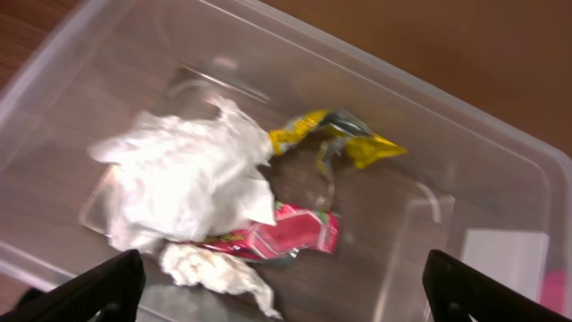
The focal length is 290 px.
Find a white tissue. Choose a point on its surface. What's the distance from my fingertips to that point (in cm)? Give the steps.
Where the fingertips would meet: pixel (283, 264), depth ≈ 9.5 cm
White tissue: pixel (195, 265), depth ≈ 19.6 cm
Forward = object depth − fingertip depth = 19.6 − 9.5 = 10.1 cm
Right of the fingertips ≈ -6.1 cm
Down from the fingertips ≈ 3.6 cm
Straight-line distance = √(forward² + right² + down²) = √(10.1² + (-6.1)² + 3.6²) = 12.3 cm
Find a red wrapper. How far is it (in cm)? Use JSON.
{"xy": [307, 228], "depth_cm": 22.9}
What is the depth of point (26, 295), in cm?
18.2
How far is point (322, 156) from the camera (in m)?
0.26
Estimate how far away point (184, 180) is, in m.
0.19
